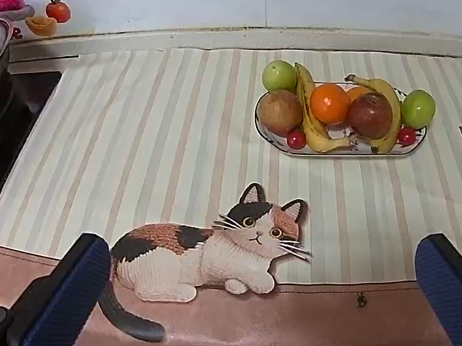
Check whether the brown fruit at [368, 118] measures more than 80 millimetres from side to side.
no
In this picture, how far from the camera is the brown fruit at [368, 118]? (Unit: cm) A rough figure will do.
51
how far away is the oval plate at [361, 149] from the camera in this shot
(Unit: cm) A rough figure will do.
54
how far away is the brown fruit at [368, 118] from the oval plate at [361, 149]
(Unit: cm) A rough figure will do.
6
